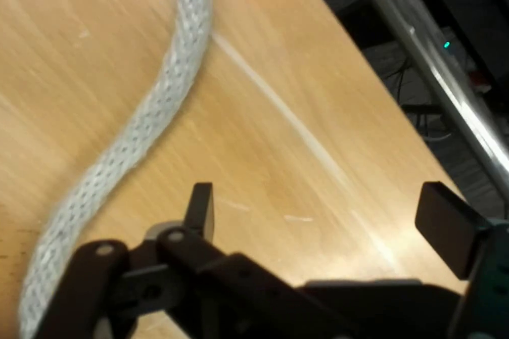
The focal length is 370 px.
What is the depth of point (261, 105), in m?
0.21
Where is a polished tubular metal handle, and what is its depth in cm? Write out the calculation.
Pixel: (468, 110)
Edge pixels: (458, 129), (488, 109)
Size in pixels = √((488 − 458)² + (129 − 109)²) = 36 px
Real size ≈ 2.4 cm
Distance from the camera = focal length × real size / size in pixels = 370 × 2.4 / 36 = 24.7 cm
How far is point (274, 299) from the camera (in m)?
0.08
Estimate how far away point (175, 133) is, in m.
0.20
